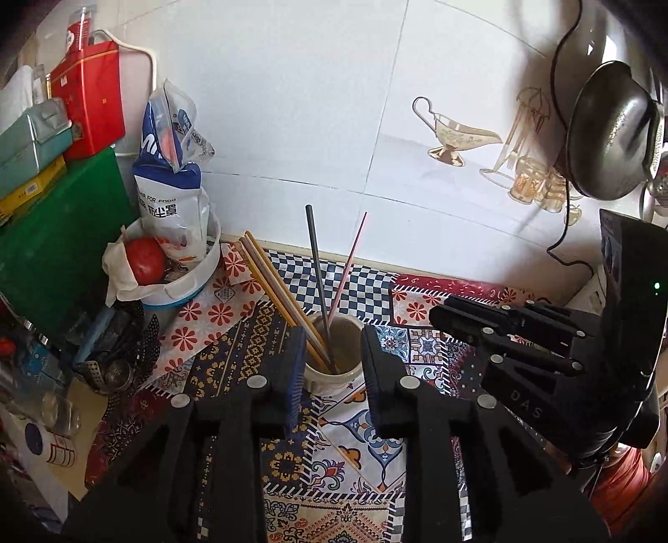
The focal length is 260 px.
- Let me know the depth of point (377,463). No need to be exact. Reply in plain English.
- 269 millimeters.
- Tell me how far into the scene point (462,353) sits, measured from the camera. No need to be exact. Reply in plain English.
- That's 401 millimeters.
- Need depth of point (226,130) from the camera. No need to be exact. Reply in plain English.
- It's 308 millimeters away.
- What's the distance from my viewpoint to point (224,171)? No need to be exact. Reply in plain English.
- Its depth is about 358 millimeters.
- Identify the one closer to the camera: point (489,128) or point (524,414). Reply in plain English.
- Point (524,414), by the look of it.
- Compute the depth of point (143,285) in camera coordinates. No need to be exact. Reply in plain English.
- 279 millimeters or so.
